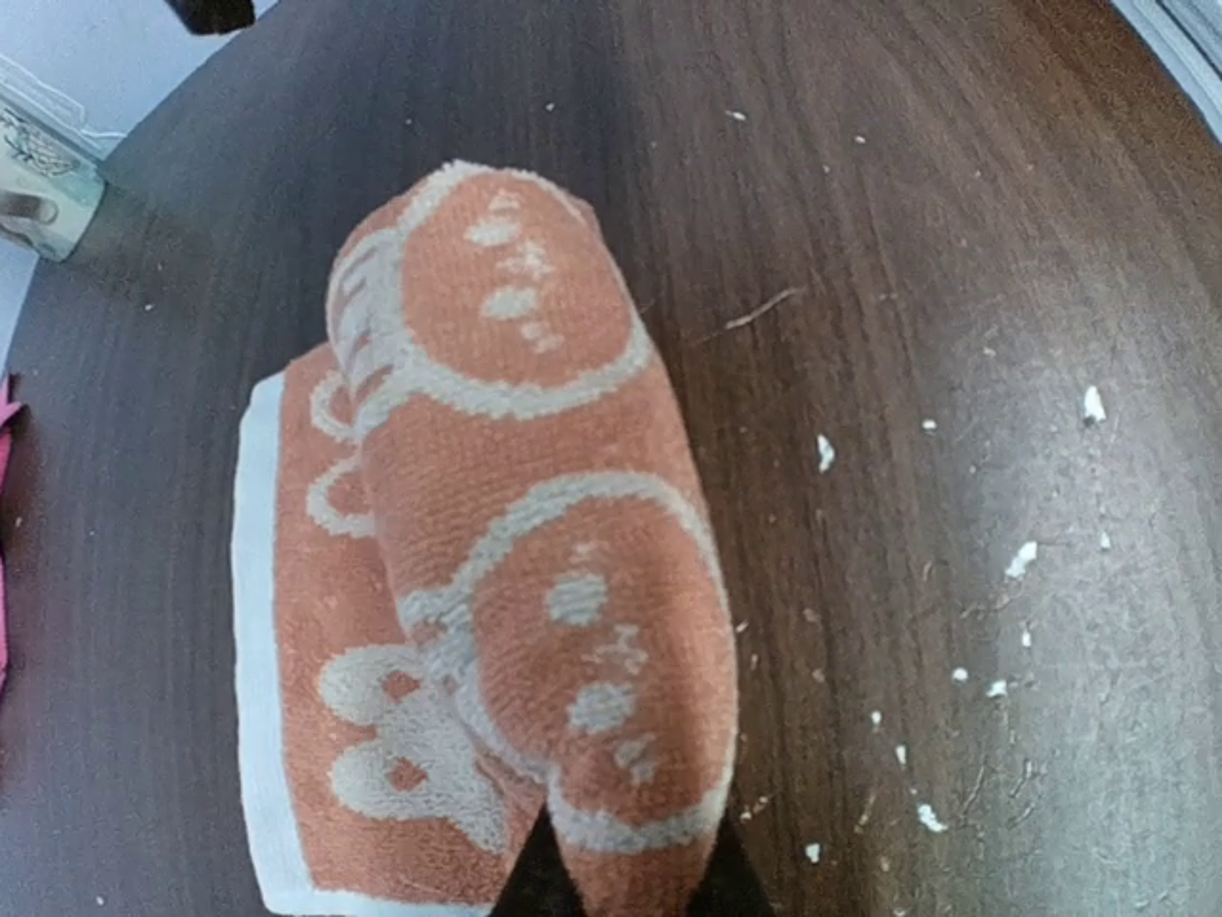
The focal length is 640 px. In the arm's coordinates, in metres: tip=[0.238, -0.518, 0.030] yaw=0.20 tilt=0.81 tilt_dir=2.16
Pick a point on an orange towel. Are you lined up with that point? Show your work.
Orange towel: pixel (489, 635)
Where the gripper would land if it went straight down: (669, 793)
Offset right in the image ≈ -0.005 m
Offset up in the image ≈ 0.026 m
Image right, in the arm's axes = (cos(yaw), sin(yaw)) = (cos(0.20), sin(0.20)) = (0.980, 0.199)
Image up, in the arm's axes = (-sin(yaw), cos(yaw)) = (-0.199, 0.980)
Move = offset right × image right + offset up × image up = -0.005 × (0.980, 0.199) + 0.026 × (-0.199, 0.980) = (-0.010, 0.024) m
Goal = tip + move = (0.238, -0.518) + (-0.010, 0.024) = (0.228, -0.494) m
Distance to move = √((-0.010)² + 0.024²) = 0.026 m
Lined up (within 0.02 m)? 0.026 ≥ 0.02, so no
